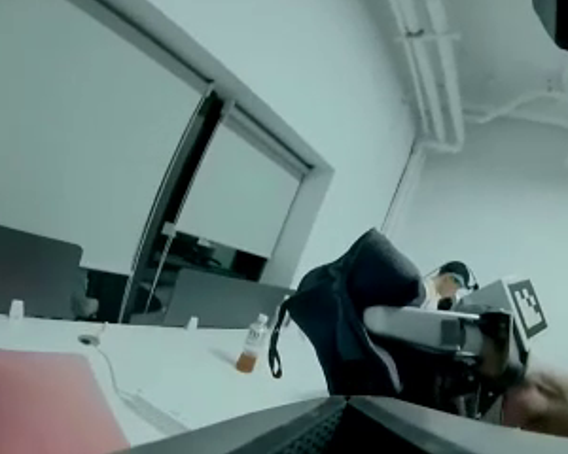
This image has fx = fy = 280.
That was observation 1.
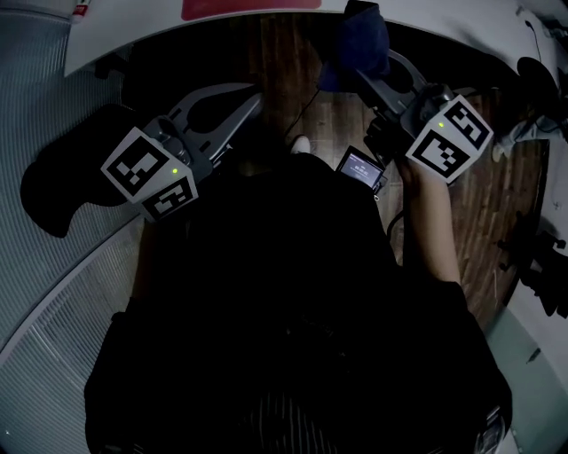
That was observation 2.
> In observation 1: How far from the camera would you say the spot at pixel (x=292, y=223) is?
1718 millimeters.
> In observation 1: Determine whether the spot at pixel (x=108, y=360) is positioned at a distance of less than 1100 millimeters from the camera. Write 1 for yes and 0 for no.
1
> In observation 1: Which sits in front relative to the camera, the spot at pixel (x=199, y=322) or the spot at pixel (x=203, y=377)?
The spot at pixel (x=203, y=377).
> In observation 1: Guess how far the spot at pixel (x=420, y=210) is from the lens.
2476 millimeters.
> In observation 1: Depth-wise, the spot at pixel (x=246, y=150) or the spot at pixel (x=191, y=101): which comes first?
The spot at pixel (x=191, y=101).
